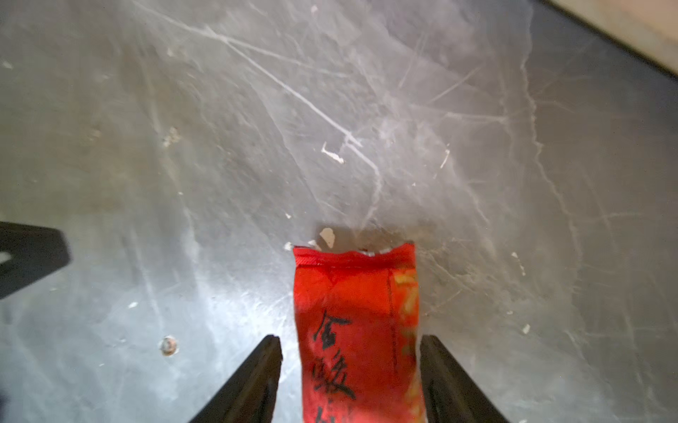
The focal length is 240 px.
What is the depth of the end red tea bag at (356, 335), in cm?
10.2
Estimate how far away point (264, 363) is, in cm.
8.5
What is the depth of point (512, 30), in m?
0.119
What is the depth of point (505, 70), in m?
0.119
